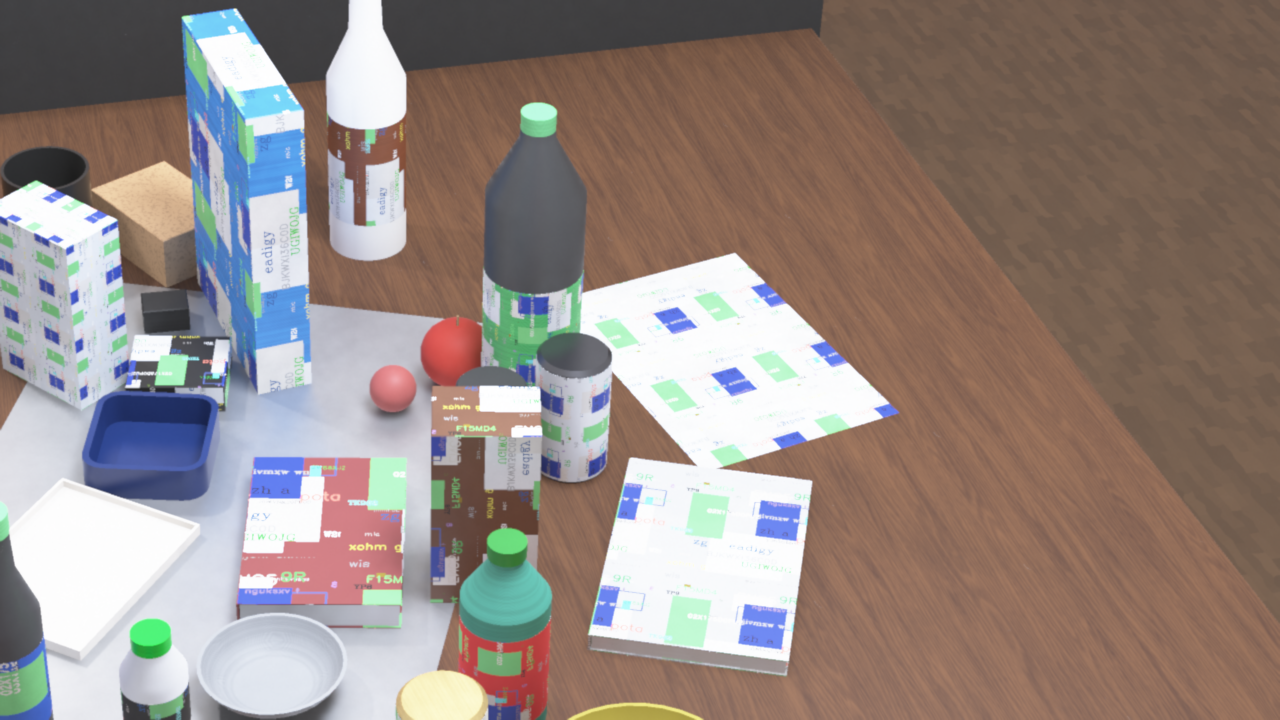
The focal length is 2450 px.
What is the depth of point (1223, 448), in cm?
328.4
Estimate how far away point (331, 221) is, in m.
2.429
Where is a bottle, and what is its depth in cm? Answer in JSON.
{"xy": [507, 629], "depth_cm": 182.3}
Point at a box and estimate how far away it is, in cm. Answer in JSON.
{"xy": [153, 221], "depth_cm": 236.5}
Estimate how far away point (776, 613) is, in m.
2.004
